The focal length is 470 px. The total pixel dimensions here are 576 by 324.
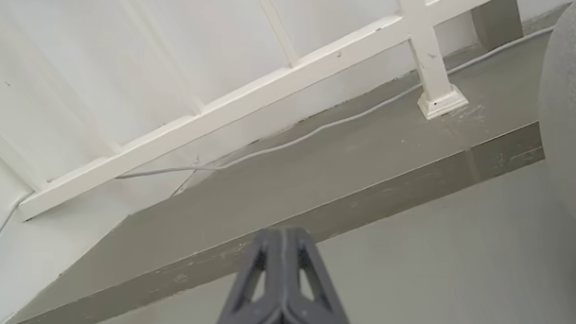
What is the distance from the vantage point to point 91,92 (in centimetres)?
103.7

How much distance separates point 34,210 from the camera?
93.3cm

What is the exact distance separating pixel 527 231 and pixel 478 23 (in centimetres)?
50.9

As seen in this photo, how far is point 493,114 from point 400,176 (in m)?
0.178

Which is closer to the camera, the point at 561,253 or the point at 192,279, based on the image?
the point at 561,253

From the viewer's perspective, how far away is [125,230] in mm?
1055

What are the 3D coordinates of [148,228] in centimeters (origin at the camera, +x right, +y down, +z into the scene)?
(-30.9, 14.7, 100.8)

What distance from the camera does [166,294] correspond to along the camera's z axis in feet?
2.909

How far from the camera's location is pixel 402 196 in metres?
0.772

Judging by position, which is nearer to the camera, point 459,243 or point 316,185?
point 459,243

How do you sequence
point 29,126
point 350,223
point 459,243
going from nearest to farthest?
point 459,243
point 350,223
point 29,126

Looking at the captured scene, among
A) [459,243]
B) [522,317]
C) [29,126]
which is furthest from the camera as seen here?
[29,126]

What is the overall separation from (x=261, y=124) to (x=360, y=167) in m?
0.355

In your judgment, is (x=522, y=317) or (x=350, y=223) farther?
(x=350, y=223)

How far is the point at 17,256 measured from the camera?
37.43 inches

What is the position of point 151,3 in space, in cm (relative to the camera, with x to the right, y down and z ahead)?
(-28.1, -32.8, 97.7)

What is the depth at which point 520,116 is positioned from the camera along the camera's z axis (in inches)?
28.94

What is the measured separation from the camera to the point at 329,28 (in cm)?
101.8

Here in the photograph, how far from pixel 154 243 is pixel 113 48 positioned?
0.439m

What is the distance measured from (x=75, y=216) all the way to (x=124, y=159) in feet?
0.834

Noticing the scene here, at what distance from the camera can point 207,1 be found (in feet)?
3.218

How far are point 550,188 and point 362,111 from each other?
395 mm

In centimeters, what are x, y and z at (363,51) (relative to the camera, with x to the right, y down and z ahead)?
(12.5, -18.1, 78.8)
